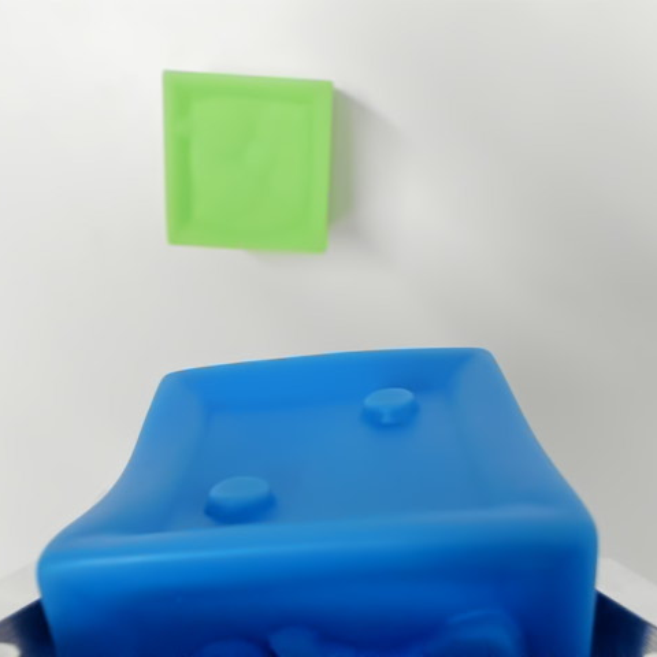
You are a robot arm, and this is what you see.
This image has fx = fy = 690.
**Question:** Grasp planning: width of the green cube @ <249, 162>, in cm? Write numbers in words.
**Answer:** five centimetres

**Question:** Depth to the green cube @ <249, 162>, please. (in cm) Write numbers in words.
**Answer:** twenty-three centimetres

